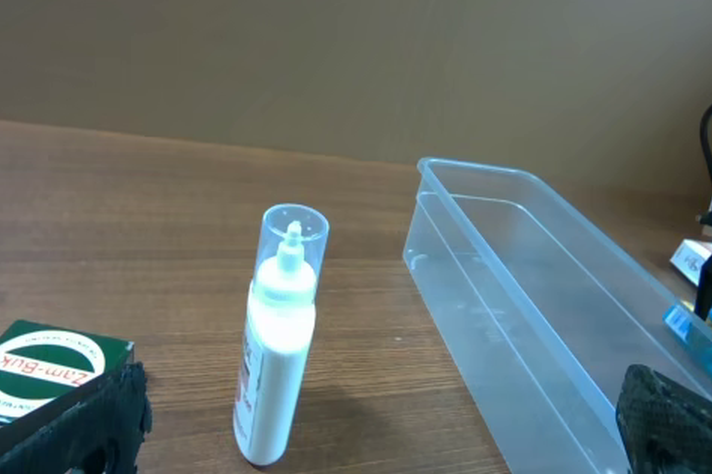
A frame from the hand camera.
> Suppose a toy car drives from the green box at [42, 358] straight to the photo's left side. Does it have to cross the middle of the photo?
No.
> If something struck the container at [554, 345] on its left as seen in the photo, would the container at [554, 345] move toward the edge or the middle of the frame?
The edge.
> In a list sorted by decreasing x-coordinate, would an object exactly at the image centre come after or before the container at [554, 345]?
After.
